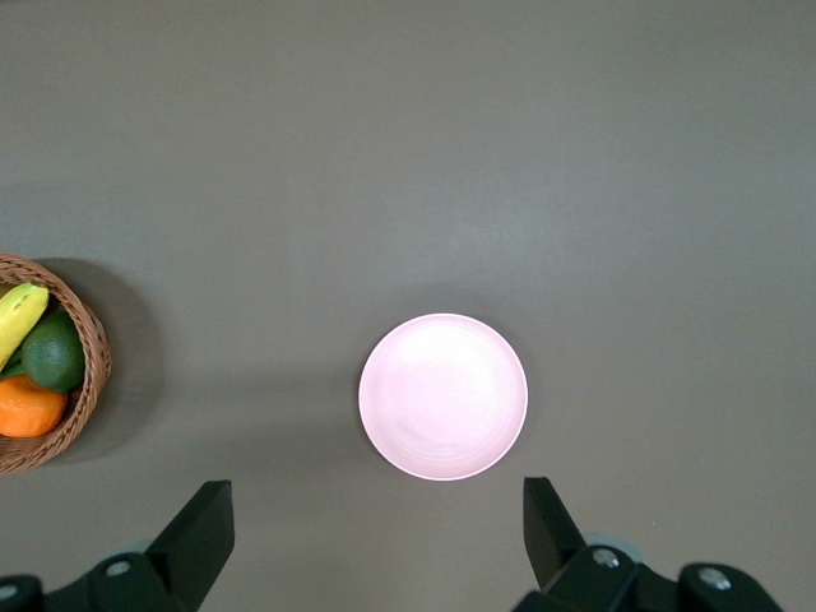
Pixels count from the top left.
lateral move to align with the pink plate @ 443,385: right: 0.05 m
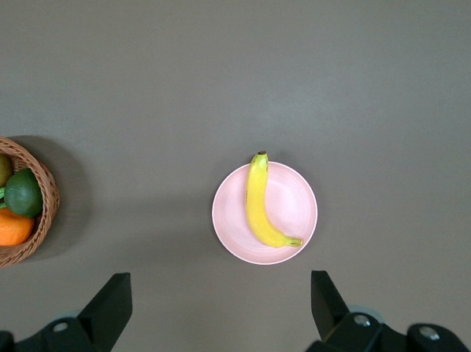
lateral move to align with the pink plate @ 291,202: right: 0.11 m
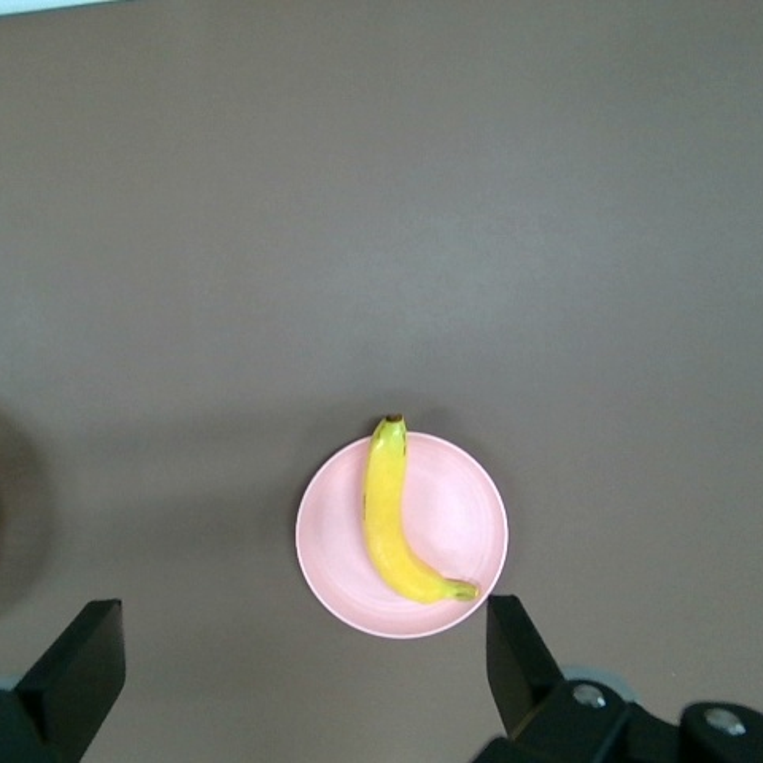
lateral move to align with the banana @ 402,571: right: 0.07 m
